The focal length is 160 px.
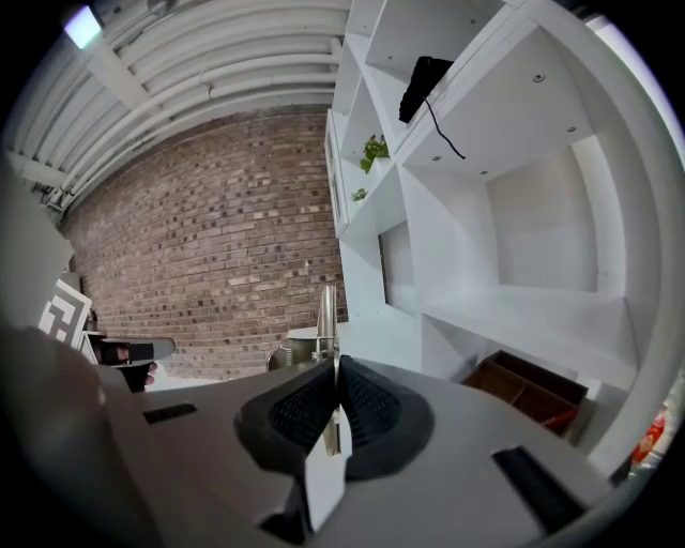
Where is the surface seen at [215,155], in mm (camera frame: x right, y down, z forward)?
(-940, -923, 856)

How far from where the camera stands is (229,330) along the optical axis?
952 millimetres

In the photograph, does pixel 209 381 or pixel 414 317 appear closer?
pixel 414 317

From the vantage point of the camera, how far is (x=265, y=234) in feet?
3.17

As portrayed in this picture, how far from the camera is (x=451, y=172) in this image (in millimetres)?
231

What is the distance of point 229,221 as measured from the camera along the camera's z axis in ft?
3.01

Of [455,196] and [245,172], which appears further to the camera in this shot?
[245,172]

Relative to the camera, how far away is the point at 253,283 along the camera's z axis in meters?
0.97

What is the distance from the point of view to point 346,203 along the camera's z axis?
0.63m

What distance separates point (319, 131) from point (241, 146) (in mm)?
602

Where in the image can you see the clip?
[329,309]

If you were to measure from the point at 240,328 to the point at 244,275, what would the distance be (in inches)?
14.08

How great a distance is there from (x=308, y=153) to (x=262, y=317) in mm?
1187

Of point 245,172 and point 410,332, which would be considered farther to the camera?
point 245,172

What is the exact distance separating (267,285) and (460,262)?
101.0 centimetres

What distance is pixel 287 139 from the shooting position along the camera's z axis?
0.95 metres

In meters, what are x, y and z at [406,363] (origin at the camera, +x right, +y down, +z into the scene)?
(0.207, 0.270, 0.458)

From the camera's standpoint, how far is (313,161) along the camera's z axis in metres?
0.99
